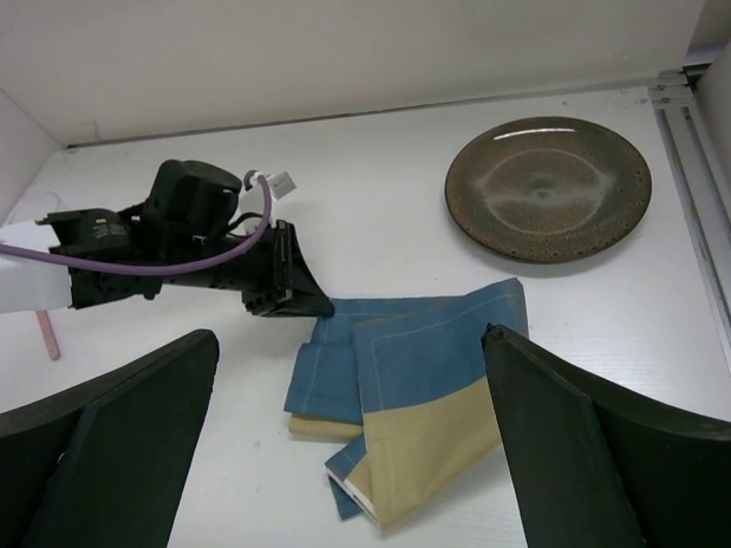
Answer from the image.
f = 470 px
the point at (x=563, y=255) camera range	521 millimeters
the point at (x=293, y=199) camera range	702 millimeters
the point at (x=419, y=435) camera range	437 millimeters
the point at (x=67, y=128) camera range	922 millimeters
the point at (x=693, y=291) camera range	485 millimeters
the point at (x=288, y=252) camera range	511 millimeters
